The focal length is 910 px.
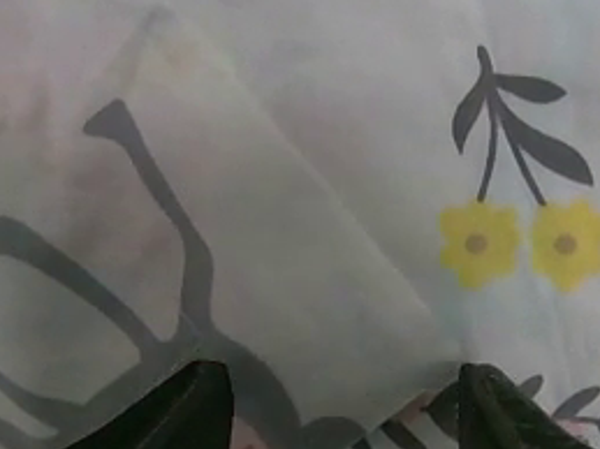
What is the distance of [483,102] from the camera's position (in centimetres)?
13.7

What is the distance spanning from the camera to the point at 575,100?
135mm

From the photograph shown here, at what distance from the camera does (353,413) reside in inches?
5.98

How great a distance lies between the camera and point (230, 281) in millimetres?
149

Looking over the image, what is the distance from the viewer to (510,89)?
0.136m

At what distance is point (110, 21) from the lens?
0.466 feet

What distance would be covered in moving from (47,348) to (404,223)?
64 mm

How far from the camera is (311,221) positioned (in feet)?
0.477

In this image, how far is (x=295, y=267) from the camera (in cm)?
14.7

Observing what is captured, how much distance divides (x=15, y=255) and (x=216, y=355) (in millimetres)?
37

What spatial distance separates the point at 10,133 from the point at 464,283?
2.99 inches

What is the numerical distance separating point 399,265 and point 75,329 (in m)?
0.056

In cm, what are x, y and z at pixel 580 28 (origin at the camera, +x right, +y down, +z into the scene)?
(4.1, -2.9, 13.3)

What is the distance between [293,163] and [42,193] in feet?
0.134

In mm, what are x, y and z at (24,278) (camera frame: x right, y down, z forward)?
(-45, 9, 154)

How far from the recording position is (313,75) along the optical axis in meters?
0.140

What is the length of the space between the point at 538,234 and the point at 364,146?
3.1cm

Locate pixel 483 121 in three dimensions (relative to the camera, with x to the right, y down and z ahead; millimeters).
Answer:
(28, -16, 138)
